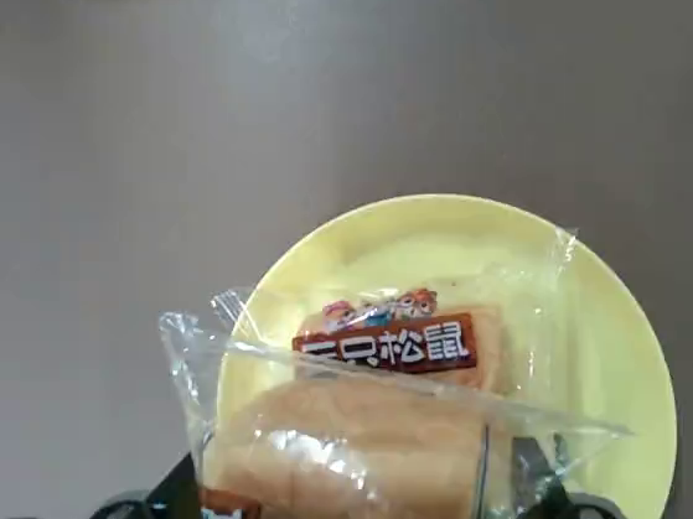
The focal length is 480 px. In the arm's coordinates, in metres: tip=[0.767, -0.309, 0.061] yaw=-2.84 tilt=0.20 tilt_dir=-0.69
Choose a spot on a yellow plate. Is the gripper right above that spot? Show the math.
Yellow plate: pixel (619, 394)
Going straight down, the gripper lands at: (373, 443)
Error right in the image ≈ 0.092 m
Error up in the image ≈ 0.009 m
Image right, in the arm's axes = (cos(yaw), sin(yaw)) = (cos(-2.84), sin(-2.84)) = (-0.955, -0.297)
Image up, in the arm's axes = (-sin(yaw), cos(yaw)) = (0.297, -0.955)
Move = error right · image right + error up · image up = 0.092 · (-0.955, -0.297) + 0.009 · (0.297, -0.955) = (-0.085, -0.036) m
Target = tip + move = (0.767, -0.309) + (-0.085, -0.036) = (0.682, -0.345) m
Distance to move = √((-0.085)² + (-0.036)²) = 0.092 m
Lined up (within 0.02 m)? 0.092 ≥ 0.02, so no
